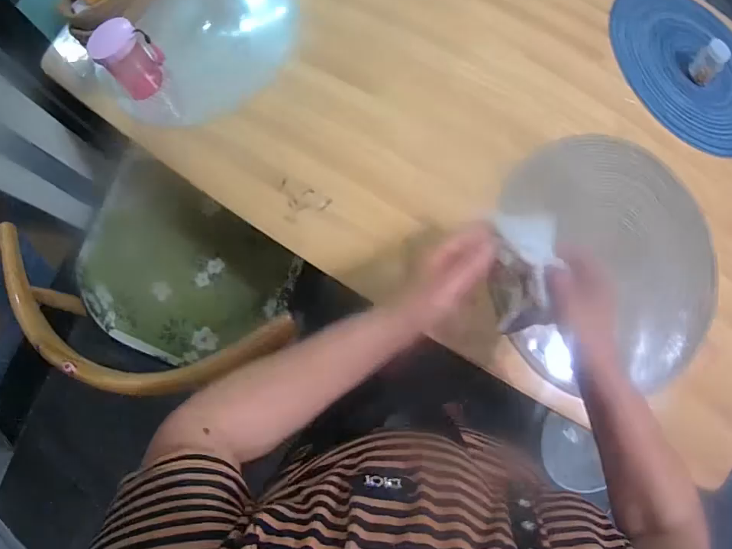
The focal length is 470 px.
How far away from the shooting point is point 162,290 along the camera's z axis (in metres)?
0.88

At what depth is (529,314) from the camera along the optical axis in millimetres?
418

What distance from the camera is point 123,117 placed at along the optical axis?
2.048 ft

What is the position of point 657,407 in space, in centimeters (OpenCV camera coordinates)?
(38.2, 17.7, 51.6)

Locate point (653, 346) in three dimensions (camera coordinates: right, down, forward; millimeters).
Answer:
(379, 98, 535)

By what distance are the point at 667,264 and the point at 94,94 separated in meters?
0.89

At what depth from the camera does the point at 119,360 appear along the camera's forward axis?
112.4 cm

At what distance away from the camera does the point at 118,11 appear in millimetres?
632

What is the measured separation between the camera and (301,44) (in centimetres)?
61.9

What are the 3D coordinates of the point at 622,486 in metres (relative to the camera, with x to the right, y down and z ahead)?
(0.226, 0.188, 0.340)

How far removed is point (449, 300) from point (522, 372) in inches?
8.55

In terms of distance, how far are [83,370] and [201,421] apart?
0.34m

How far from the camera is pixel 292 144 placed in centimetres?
60.1

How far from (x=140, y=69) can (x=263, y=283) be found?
0.45 meters

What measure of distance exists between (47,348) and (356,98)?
56.0cm

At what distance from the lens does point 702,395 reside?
0.51 metres

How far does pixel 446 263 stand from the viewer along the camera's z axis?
39.1 cm
